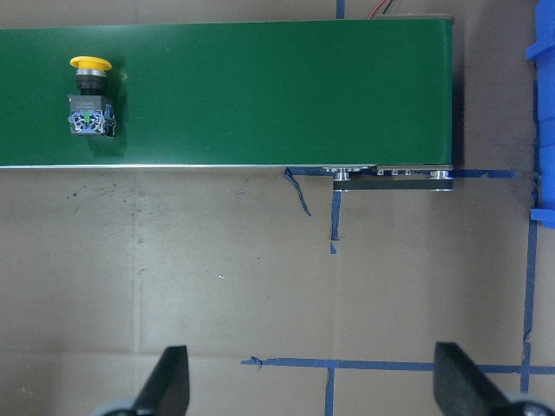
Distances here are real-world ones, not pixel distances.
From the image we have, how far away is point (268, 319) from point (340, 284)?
0.099m

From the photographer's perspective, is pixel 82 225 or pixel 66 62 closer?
pixel 66 62

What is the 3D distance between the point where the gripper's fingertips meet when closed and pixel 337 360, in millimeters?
370

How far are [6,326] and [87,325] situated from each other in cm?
10.8

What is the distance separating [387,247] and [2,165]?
0.449 m

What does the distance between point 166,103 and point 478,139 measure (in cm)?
36.5

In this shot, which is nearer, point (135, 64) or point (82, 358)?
point (135, 64)

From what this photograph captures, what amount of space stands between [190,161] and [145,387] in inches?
13.13

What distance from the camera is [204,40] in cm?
42.5

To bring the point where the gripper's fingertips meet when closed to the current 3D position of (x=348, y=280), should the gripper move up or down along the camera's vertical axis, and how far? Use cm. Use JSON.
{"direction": "down", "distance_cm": 3.2}

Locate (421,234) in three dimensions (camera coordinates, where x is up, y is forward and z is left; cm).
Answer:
(-3.2, 49.1, -17.4)

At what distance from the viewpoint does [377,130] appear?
16.50 inches

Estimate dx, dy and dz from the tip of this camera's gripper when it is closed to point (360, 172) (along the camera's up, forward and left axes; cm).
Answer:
(9.7, 28.6, -7.8)

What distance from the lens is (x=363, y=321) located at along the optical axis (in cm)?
49.7

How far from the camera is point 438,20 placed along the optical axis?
413mm

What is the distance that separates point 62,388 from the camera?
51.7cm

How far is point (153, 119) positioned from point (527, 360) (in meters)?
0.523

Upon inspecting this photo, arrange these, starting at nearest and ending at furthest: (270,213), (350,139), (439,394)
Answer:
(439,394), (350,139), (270,213)

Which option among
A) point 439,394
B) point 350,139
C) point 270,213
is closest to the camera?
point 439,394

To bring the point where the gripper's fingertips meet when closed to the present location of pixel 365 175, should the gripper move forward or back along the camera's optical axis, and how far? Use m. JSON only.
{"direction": "forward", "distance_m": 0.284}

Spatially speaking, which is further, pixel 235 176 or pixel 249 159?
pixel 235 176

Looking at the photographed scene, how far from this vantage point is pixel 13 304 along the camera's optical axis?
1.694 feet

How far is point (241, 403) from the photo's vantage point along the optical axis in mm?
507

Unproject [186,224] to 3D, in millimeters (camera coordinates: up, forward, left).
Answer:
(-21, 503, 115)

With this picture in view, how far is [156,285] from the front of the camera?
0.508 m

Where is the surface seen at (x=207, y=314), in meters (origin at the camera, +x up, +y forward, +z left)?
(-0.133, 0.506, 0.090)

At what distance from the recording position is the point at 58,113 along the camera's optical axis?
0.436 m
